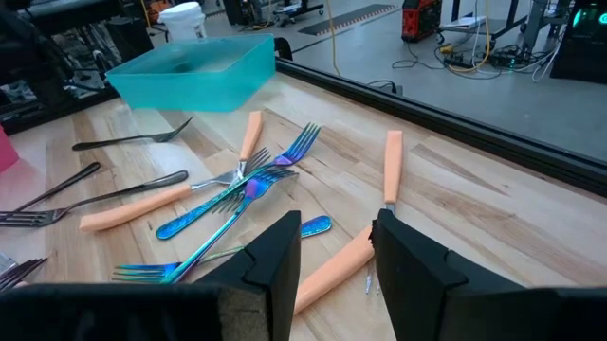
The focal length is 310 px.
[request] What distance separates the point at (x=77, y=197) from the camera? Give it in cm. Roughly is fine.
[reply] 36
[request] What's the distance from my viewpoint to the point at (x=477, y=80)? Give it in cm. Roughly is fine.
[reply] 244
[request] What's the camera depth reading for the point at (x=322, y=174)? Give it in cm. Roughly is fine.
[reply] 33
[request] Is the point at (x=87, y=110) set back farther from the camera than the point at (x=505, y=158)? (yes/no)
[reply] yes
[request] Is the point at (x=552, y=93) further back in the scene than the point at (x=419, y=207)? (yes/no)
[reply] yes
